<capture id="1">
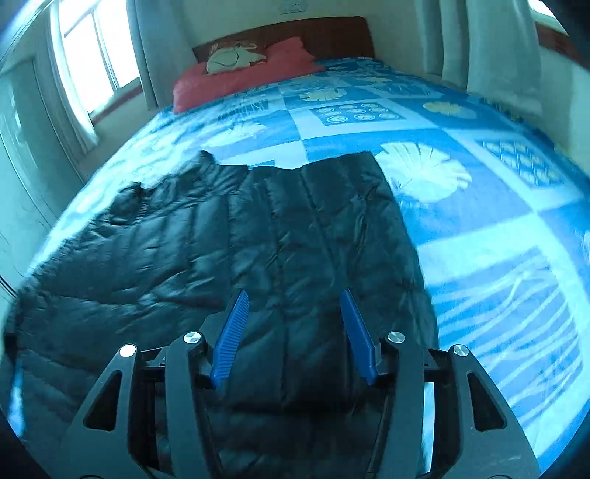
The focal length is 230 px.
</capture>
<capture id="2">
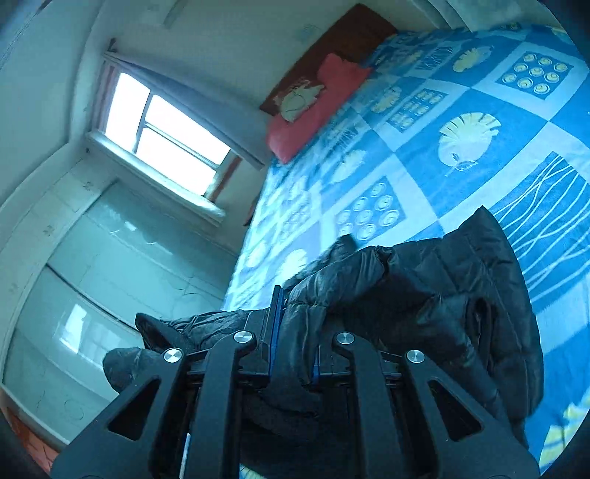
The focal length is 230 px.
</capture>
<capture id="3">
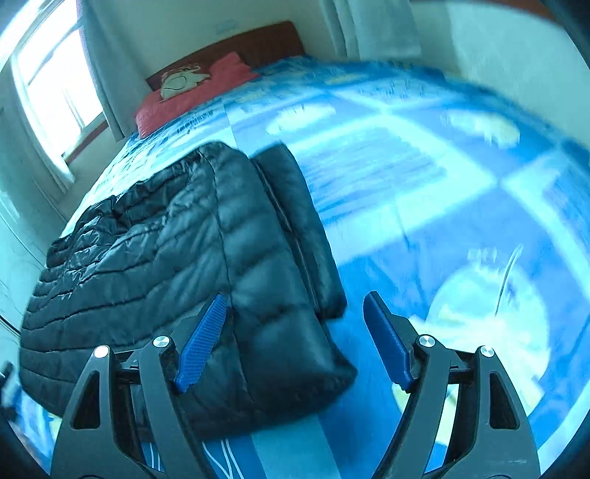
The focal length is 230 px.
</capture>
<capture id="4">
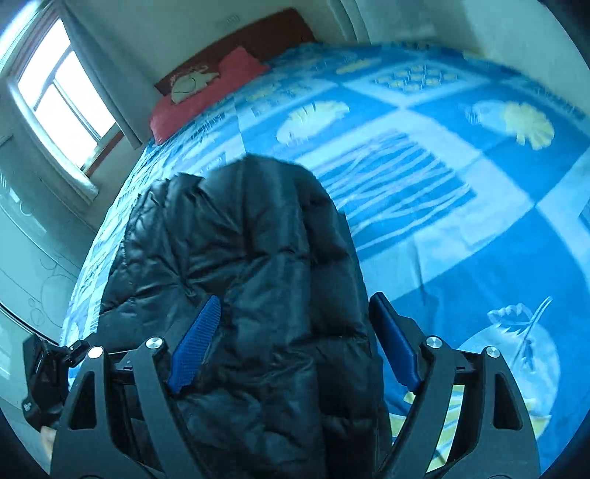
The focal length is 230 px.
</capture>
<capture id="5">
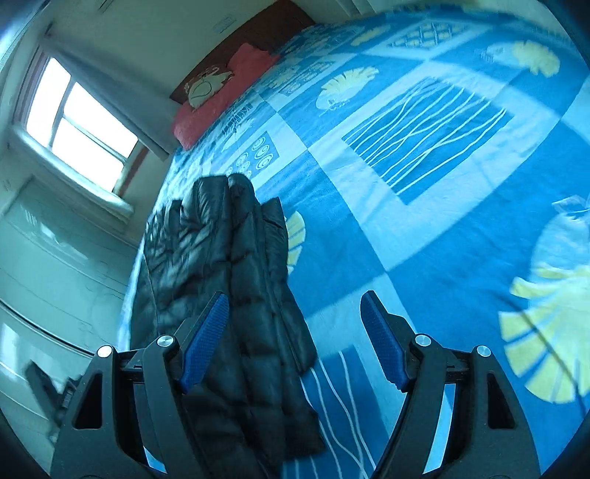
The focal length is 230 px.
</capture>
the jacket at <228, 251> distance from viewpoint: 17.1 cm
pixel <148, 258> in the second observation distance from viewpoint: 197.9 cm
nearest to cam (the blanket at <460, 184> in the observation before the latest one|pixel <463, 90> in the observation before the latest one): The blanket at <460, 184> in the observation before the latest one
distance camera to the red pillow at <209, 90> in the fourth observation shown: 102.0 cm
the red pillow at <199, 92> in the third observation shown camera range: 101.5 cm
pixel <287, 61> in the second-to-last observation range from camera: 97.1 cm
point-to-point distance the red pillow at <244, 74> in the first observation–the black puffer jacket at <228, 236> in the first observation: 108.2 cm
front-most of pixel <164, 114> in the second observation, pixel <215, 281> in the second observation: Pixel <164, 114> in the second observation
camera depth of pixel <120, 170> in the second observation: 189.5 cm
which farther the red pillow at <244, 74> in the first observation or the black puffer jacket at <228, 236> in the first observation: The red pillow
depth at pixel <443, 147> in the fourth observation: 19.0 cm
